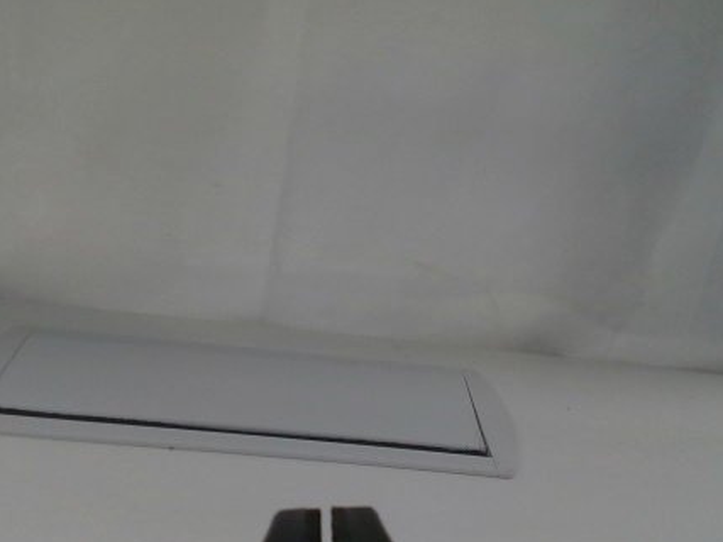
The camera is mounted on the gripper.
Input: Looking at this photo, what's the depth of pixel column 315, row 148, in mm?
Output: About 507 mm from the camera.
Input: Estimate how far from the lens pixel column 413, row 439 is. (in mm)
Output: I'd estimate 447 mm.
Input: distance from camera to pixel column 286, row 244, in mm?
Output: 539 mm.
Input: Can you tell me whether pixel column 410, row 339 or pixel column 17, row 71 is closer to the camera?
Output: That's pixel column 17, row 71.
